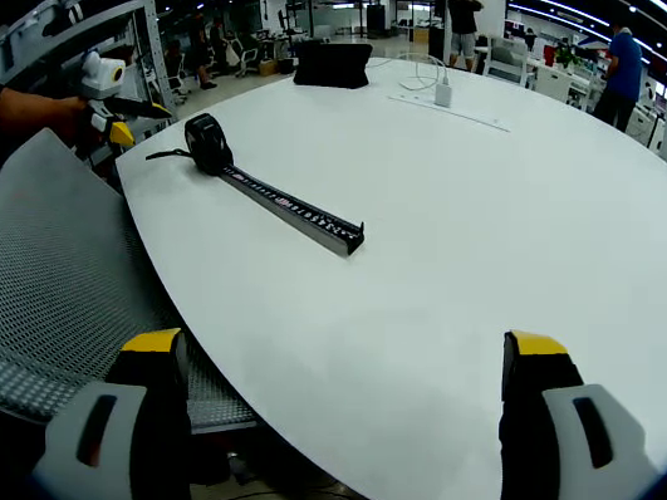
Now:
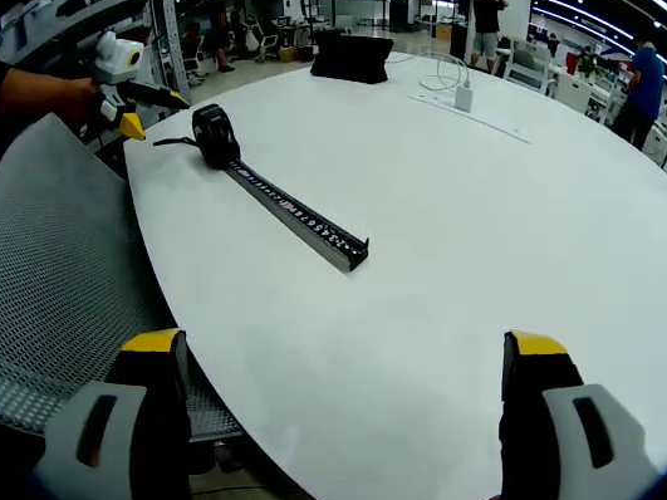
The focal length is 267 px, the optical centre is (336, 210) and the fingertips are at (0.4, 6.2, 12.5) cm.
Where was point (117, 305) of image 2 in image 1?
[121, 301]
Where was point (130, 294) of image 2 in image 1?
[132, 293]
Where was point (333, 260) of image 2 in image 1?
[331, 246]
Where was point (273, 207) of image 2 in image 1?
[270, 206]
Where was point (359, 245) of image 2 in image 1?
[355, 230]
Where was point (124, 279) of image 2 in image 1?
[126, 279]
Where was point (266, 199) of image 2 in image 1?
[263, 198]
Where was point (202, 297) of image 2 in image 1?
[205, 289]
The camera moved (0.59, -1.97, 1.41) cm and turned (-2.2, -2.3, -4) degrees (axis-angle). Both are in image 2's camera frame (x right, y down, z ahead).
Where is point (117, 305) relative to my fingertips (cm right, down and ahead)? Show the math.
In image 1: (121, 301)
Lens distortion: too large to triangulate
Depth ~ 16.3 cm
Right of the camera ~ -19.2 cm
Down from the camera ~ 8.3 cm
Offset = (right, down, depth) - fingertips = (-19.2, 8.3, 16.3) - (0.4, 6.2, 12.5) = (-19.6, 2.1, 3.8) cm
Is that point where the fingertips would close? no
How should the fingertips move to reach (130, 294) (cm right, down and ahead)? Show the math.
In image 1: (132, 293)
Lens distortion: too large to triangulate
Depth ~ 19.5 cm
Right of the camera ~ -20.4 cm
Down from the camera ~ 8.3 cm
Offset = (right, down, depth) - fingertips = (-20.4, 8.3, 19.5) - (0.4, 6.2, 12.5) = (-20.8, 2.1, 7.0) cm
Is that point where the fingertips would close? no
